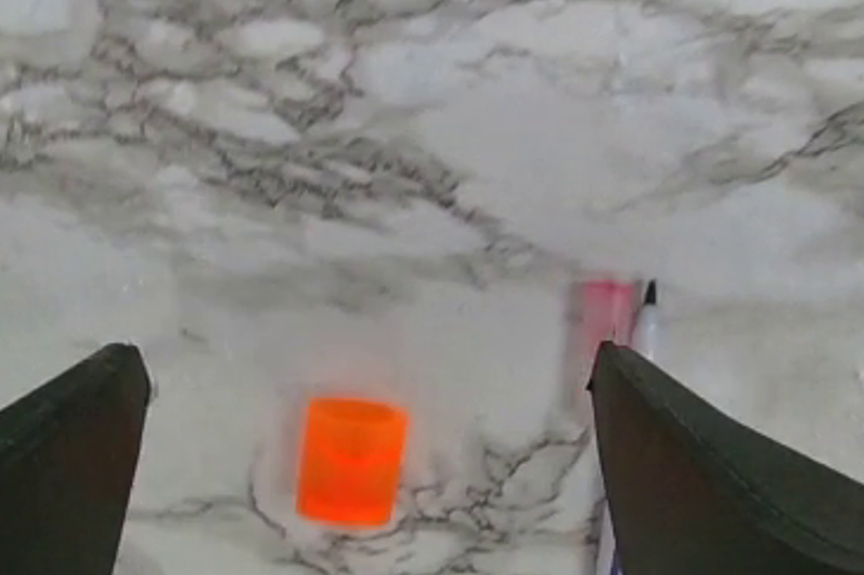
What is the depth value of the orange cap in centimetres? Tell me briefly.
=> The orange cap sits about 24.7 centimeters away.
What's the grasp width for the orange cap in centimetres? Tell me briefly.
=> It measures about 2.7 centimeters.
